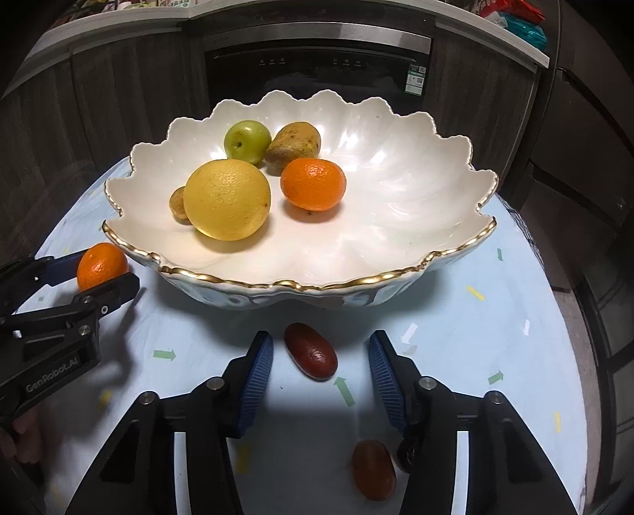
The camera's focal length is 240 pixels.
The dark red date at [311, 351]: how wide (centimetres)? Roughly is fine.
About 2 centimetres across.
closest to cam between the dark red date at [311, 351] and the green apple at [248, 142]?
Closer: the dark red date
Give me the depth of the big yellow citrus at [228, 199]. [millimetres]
About 126 millimetres.
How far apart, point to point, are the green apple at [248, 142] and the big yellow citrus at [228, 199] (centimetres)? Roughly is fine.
About 11 centimetres apart.
